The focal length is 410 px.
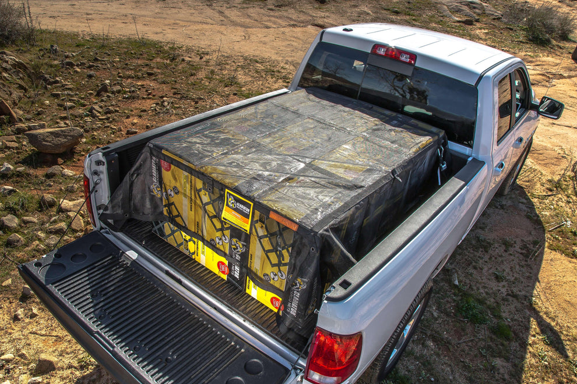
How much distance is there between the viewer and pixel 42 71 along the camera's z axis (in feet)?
28.0

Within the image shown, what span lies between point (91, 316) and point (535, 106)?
5.24 m

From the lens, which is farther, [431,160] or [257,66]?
[257,66]

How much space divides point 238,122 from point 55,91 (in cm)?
607

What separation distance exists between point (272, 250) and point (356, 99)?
249 cm

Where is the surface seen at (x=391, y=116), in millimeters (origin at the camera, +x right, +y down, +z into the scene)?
(1019, -747, 4023)

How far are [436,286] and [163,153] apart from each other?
3.31m

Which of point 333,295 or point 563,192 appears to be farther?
point 563,192

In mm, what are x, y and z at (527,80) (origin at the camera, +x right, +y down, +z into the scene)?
(2851, -1336, 4848)

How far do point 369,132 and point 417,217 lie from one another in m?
1.11

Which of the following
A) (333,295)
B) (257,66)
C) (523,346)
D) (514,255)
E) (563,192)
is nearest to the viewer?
(333,295)

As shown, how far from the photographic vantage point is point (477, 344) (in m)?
3.96

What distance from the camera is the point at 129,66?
9.44m

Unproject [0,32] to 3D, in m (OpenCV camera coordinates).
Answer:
(-6.67, -3.69, 9.39)

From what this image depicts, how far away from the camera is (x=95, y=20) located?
12.7 meters

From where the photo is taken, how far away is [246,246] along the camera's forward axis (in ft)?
8.88

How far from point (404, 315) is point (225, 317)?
1.31m

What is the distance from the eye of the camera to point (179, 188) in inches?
118

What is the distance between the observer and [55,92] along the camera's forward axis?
25.5 ft

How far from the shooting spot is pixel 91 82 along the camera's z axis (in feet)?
27.6

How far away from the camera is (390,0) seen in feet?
59.1

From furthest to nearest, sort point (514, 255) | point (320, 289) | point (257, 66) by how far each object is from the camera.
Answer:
point (257, 66) > point (514, 255) > point (320, 289)

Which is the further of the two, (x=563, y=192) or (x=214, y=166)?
(x=563, y=192)
